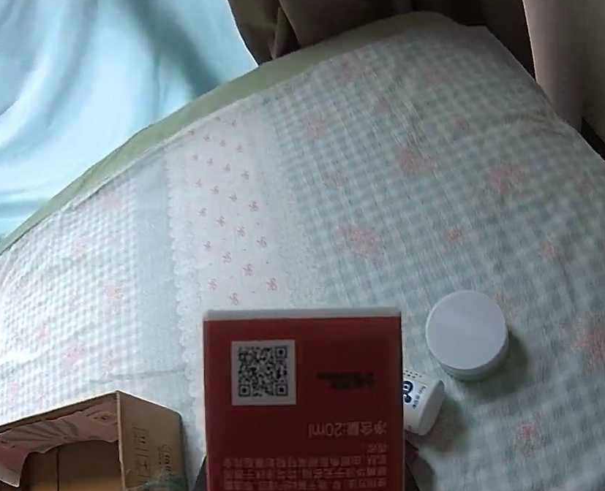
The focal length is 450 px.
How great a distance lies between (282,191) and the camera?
55.9cm

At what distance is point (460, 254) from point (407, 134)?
0.181m

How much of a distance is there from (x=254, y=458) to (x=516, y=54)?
0.862 m

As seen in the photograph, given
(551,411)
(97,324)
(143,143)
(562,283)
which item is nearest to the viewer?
(551,411)

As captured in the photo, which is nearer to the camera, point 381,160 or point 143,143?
point 381,160

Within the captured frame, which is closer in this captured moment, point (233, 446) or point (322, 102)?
point (233, 446)

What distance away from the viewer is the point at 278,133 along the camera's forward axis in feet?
2.036

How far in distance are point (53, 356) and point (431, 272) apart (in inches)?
21.67

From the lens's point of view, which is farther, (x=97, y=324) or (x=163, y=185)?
(x=163, y=185)

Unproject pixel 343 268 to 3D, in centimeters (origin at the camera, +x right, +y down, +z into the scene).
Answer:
(4.2, 2.4, 46.5)

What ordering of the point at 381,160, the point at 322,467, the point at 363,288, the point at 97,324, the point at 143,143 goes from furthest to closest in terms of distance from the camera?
the point at 143,143
the point at 97,324
the point at 381,160
the point at 363,288
the point at 322,467

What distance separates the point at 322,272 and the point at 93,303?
0.361 meters

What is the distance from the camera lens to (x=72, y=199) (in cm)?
79.2

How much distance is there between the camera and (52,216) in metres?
0.796

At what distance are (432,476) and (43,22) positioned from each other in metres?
1.029

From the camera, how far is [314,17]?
0.712m

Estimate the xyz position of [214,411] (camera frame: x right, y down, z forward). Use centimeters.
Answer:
(-1.7, 3.1, 7.9)

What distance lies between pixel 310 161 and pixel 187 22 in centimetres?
54.7

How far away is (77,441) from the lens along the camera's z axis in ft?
1.605

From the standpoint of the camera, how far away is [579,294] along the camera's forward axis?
34.6 cm

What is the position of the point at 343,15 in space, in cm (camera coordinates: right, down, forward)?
(7.0, -41.6, 72.2)

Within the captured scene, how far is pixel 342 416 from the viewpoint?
0.257 ft

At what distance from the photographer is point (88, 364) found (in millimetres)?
554
